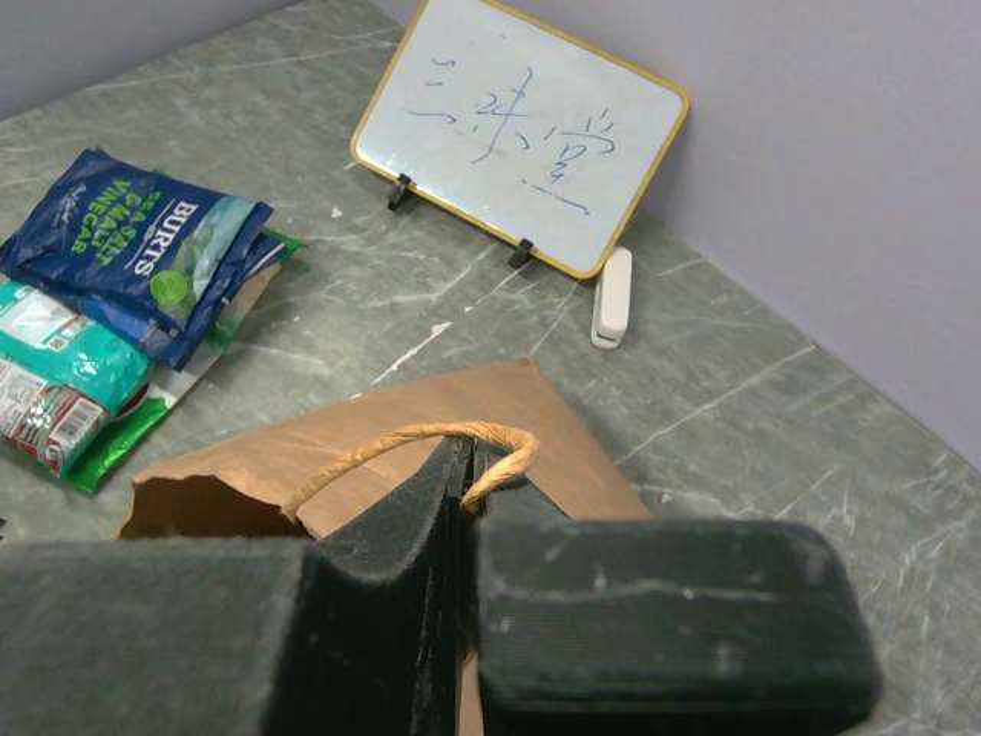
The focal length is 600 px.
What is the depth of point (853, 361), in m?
0.622
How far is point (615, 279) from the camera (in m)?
0.592
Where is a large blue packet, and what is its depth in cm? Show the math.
Pixel: (150, 244)
Edge pixels: (34, 210), (242, 278)
Size in pixels = √((242 - 34)² + (278 - 210)²) = 219 px
Physical size ≈ 19.7 cm
Distance = focal length · physical size / size in pixels = 600 · 19.7 / 219 = 54.0 cm
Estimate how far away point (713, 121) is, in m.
0.580
